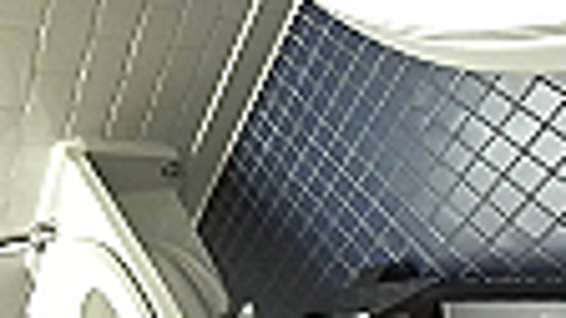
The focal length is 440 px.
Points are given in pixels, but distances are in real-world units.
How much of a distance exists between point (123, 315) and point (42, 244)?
316 millimetres

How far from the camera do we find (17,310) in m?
1.182

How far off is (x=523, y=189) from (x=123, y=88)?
772mm

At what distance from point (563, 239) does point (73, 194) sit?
33.99 inches

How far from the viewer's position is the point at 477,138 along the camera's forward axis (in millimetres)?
718

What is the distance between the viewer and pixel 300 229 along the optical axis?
41.19 inches

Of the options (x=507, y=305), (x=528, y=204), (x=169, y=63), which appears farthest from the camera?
(x=169, y=63)

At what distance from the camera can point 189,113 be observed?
1.078m

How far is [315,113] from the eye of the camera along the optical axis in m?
0.998

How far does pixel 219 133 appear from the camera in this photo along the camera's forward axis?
117.6 centimetres

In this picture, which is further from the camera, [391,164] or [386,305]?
[391,164]

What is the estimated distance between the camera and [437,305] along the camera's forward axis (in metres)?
0.565

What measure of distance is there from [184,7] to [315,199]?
49.4cm

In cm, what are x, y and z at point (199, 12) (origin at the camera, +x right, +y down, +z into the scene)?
(-17.1, -30.4, 91.5)

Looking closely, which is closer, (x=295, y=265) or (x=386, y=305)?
(x=386, y=305)

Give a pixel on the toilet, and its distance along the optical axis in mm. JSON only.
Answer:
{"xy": [93, 280], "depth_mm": 798}

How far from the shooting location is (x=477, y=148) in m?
0.718

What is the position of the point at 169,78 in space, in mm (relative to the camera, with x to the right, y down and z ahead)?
(-246, -177, 978)
